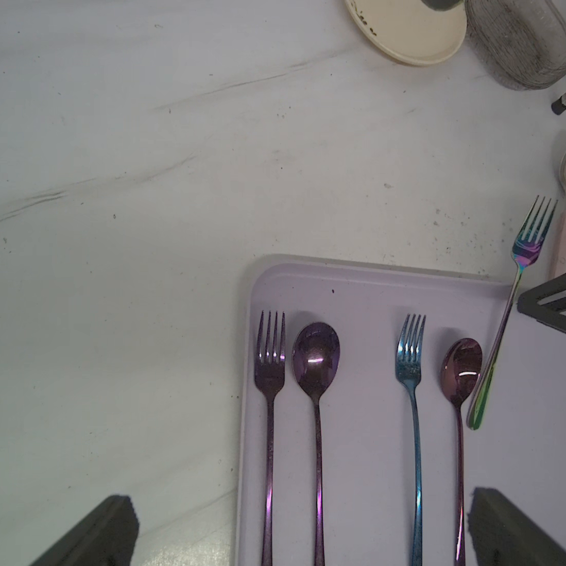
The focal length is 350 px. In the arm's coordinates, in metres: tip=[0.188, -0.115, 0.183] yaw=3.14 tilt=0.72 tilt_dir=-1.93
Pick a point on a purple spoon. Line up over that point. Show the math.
Purple spoon: at (463, 369)
Going straight down, the gripper lands at: (212, 428)
Gap right in the image ≈ 0.209 m
Gap up in the image ≈ 0.040 m
Image right, in the arm's axes = (cos(yaw), sin(yaw)) = (cos(3.14), sin(3.14)) = (-1.000, 0.002)
Image up, in the arm's axes = (-sin(yaw), cos(yaw)) = (-0.002, -1.000)
Move = gap right × image right + gap up × image up = 0.209 × (-1.000, 0.002) + 0.040 × (-0.002, -1.000) = (-0.209, -0.040) m
New position = tip + move = (0.188, -0.115) + (-0.209, -0.040) = (-0.021, -0.155) m
Length of the move = √((-0.209)² + (-0.040)²) = 0.213 m
Lined up before moving (within 0.02 m)? 0.213 ≥ 0.02, so no
